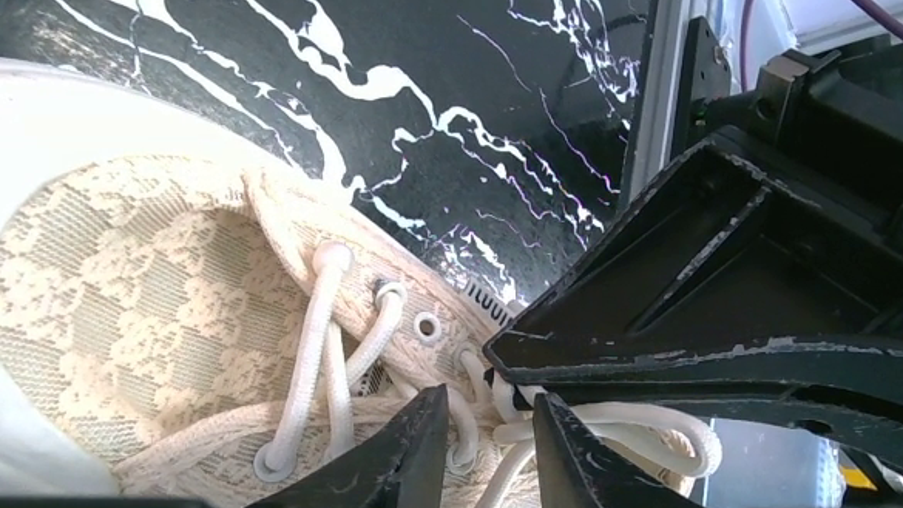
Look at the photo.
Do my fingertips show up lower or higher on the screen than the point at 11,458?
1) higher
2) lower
1) higher
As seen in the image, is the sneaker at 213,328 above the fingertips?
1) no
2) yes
2) yes
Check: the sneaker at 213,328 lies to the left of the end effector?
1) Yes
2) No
1) Yes
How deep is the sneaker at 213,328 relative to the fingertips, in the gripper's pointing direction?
0.008 metres
